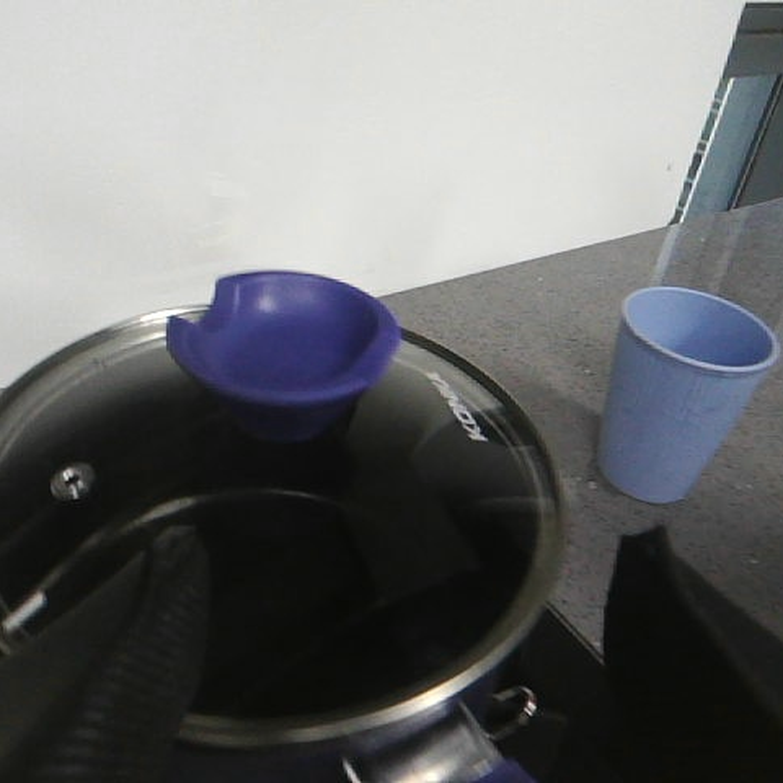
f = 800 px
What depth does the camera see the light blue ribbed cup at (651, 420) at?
Roughly 0.433 m.
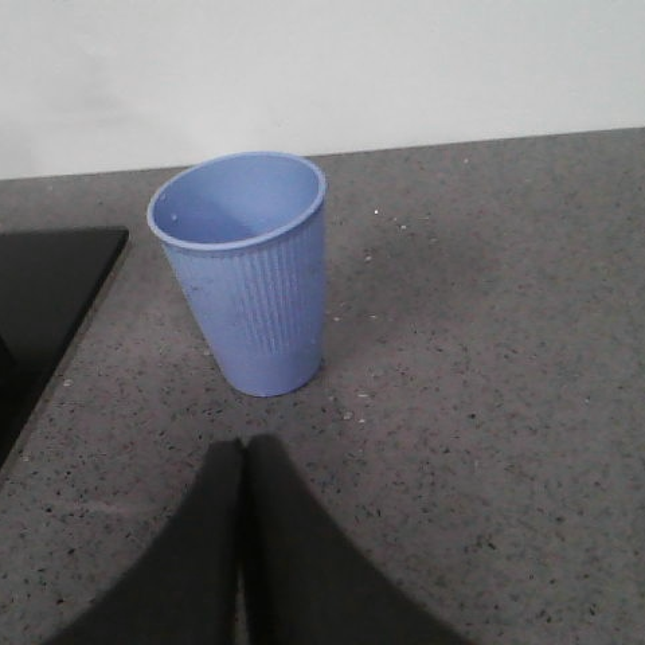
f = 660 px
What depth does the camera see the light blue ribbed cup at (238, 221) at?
Roughly 0.342 m.
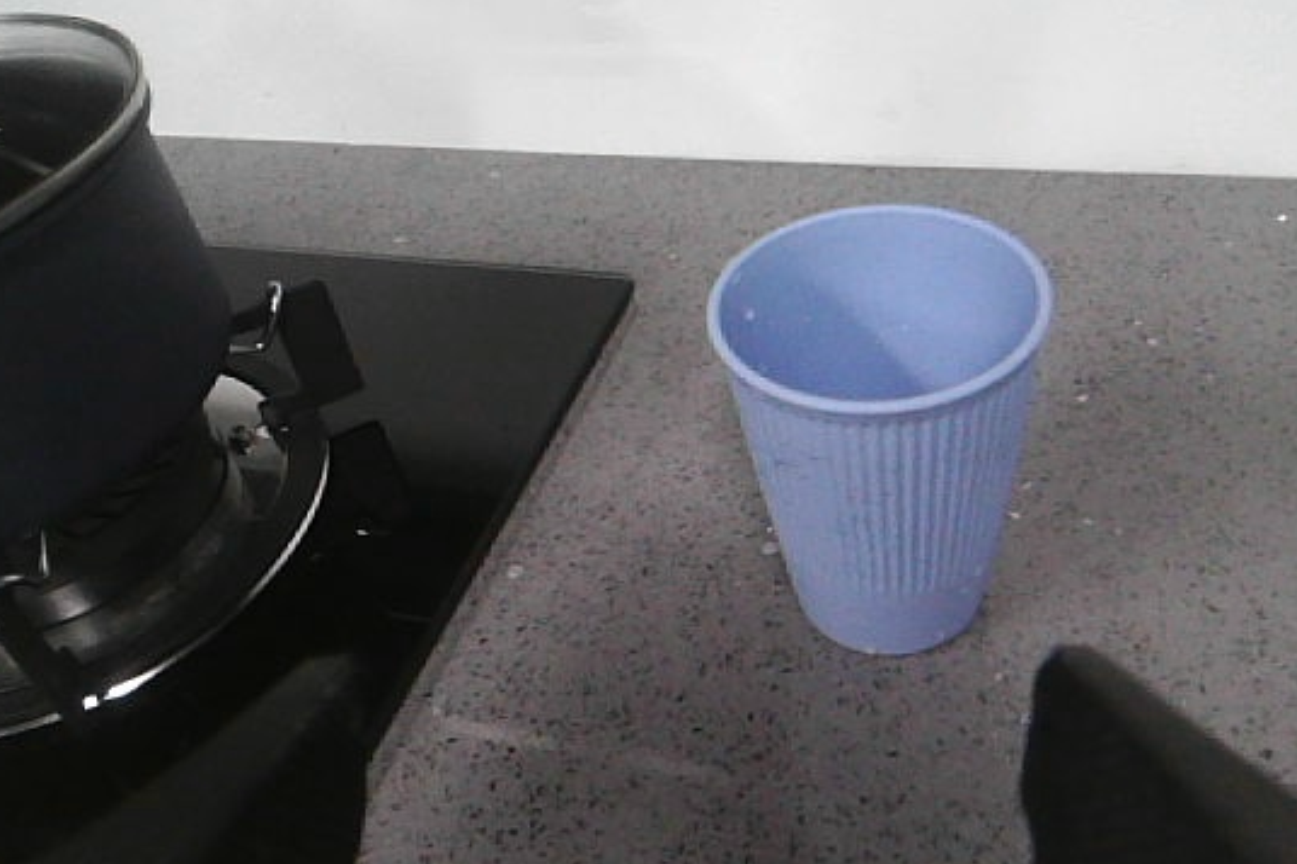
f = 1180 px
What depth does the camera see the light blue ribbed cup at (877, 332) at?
Roughly 0.333 m.
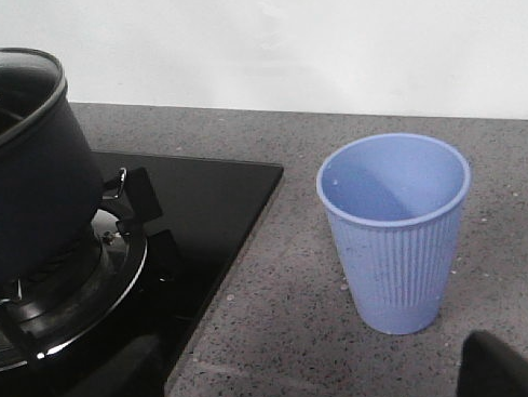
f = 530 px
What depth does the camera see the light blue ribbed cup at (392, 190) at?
Roughly 0.332 m.
